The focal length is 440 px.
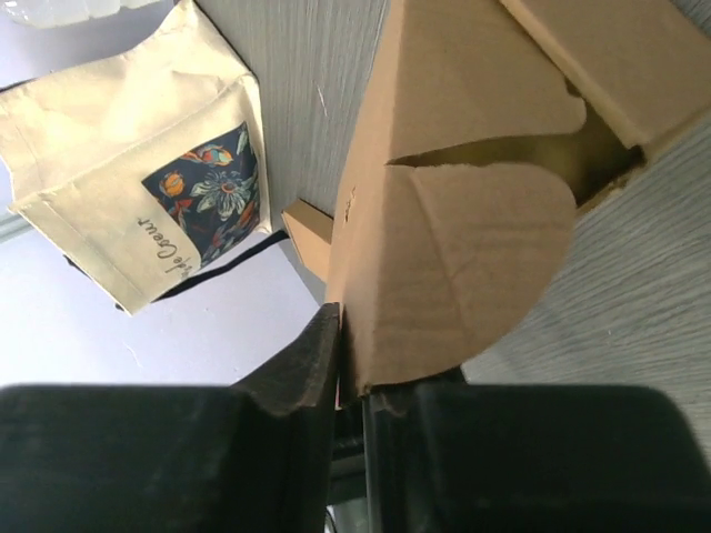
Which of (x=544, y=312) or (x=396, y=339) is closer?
(x=396, y=339)

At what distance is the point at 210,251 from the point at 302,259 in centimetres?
11.5

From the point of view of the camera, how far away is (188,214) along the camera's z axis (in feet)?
1.63

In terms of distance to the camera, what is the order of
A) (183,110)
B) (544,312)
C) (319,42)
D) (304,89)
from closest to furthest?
1. (544,312)
2. (319,42)
3. (304,89)
4. (183,110)

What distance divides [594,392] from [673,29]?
13.3cm

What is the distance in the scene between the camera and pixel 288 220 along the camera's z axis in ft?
1.69

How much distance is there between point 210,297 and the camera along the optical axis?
29.87 inches

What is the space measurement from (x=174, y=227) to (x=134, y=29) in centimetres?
29.1

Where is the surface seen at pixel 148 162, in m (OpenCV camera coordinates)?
(-0.221, -0.109, 0.456)

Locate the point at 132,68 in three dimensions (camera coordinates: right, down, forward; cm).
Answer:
(-24.1, -21.3, 46.3)

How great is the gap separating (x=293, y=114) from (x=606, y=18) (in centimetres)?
33.0

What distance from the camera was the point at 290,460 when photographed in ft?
0.18

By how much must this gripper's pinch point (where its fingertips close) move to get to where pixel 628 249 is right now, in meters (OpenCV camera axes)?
(0.118, -0.025, 0.034)

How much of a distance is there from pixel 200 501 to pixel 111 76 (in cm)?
55.3

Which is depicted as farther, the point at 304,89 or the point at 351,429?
the point at 304,89

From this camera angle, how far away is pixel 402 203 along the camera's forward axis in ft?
0.32

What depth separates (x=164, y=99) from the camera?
445mm

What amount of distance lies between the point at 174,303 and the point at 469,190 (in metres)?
0.73

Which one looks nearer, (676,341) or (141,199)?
(676,341)

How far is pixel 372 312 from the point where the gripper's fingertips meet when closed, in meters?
0.06

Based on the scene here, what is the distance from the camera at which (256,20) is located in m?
0.38

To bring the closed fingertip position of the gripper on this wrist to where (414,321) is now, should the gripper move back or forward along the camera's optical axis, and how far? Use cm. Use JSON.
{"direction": "back", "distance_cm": 6.0}

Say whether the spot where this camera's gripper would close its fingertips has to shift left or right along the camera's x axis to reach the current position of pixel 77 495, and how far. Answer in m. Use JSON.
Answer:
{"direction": "left", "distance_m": 0.016}

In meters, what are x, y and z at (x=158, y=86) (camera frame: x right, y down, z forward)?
(-0.207, -0.187, 0.448)

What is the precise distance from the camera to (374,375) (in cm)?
8.7

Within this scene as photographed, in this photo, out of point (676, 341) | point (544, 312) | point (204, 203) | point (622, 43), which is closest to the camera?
point (622, 43)

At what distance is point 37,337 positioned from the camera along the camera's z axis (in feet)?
2.25
